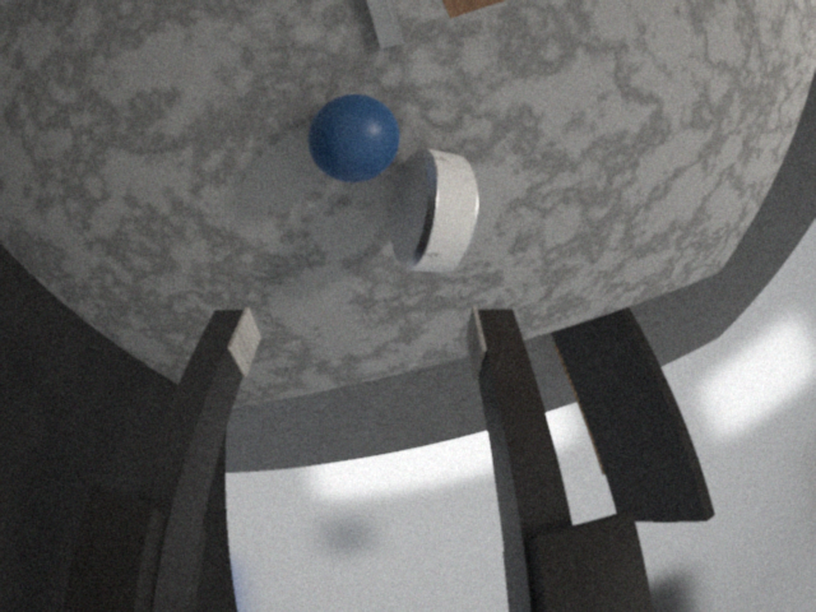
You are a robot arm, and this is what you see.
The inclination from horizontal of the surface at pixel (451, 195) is 49°.
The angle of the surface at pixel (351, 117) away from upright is 41°.
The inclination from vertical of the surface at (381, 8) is 90°.
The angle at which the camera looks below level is 36°.
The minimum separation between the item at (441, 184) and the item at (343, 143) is 1.5 cm.
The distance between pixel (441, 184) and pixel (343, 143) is 6.0 cm.
